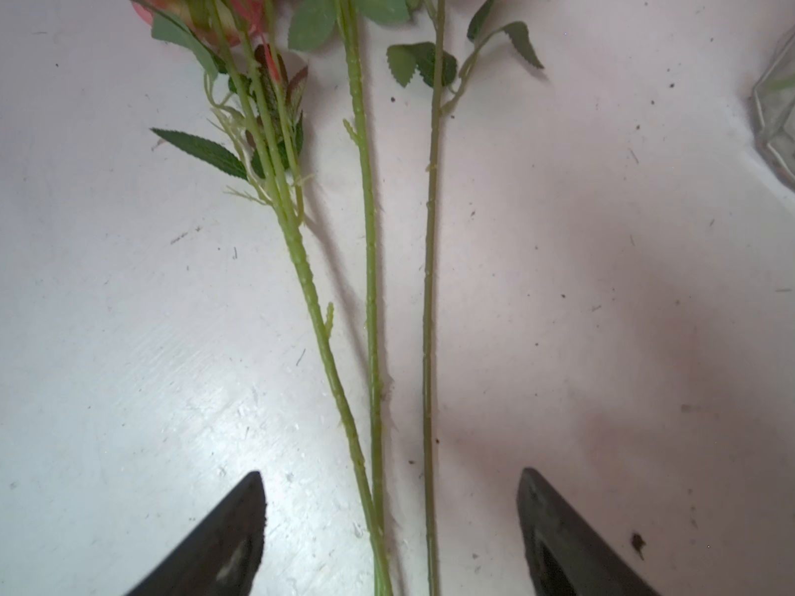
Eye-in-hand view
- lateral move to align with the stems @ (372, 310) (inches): 0.5 to the left
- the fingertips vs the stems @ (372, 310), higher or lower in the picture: lower
